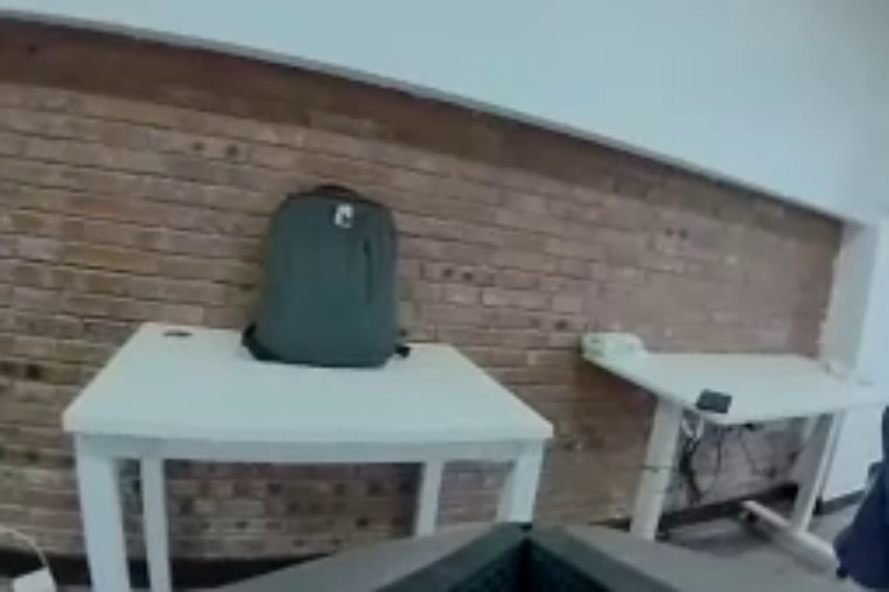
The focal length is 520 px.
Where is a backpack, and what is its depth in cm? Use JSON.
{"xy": [323, 281], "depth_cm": 105.8}
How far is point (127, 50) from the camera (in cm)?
101.6
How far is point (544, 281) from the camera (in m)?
1.571
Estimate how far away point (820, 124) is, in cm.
187.9
